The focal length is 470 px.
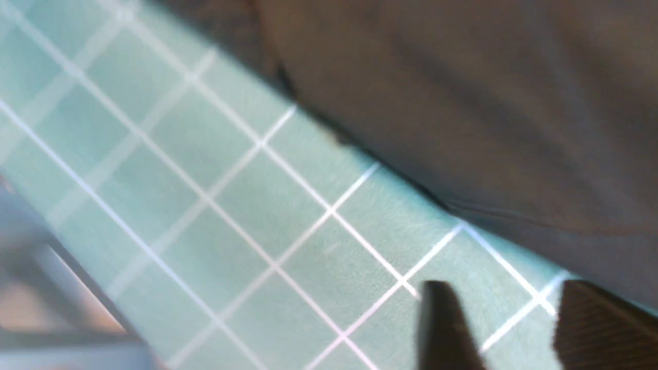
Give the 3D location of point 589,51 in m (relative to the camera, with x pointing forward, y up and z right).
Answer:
(0.222, 0.067, 0.119)

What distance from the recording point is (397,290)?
231 millimetres

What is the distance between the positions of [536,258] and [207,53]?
0.637ft

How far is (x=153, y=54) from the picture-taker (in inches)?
9.51

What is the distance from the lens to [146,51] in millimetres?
242

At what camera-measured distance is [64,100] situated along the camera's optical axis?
24.6 centimetres

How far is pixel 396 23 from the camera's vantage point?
23.2 cm

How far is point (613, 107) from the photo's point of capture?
221 millimetres

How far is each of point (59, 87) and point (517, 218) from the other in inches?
9.57

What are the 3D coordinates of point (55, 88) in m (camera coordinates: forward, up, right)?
(0.246, 0.055, -0.149)

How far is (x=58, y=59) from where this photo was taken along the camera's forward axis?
246 millimetres

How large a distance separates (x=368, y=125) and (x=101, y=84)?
141 millimetres

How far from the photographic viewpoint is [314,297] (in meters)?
0.23

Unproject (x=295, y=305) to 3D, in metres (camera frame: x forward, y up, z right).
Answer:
(0.235, -0.057, -0.022)

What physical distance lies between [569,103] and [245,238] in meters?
0.17

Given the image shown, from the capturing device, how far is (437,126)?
0.23 m

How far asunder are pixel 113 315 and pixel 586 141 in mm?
251

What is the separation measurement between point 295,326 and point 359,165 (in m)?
0.09
